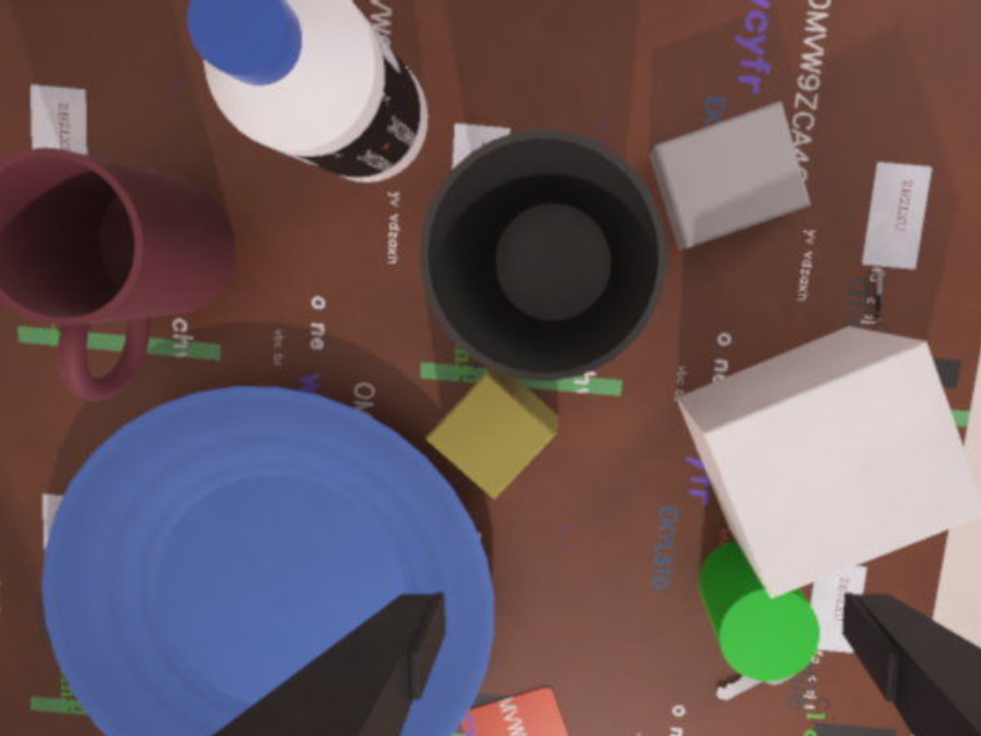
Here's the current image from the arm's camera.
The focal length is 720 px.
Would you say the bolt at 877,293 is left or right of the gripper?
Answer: right
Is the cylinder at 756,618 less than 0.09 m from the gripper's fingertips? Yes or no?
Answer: no
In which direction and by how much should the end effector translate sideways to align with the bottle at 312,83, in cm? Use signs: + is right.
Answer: -10.5
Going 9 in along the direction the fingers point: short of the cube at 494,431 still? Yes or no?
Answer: no
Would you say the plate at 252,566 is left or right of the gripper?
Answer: left
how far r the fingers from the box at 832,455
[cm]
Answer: 16.6
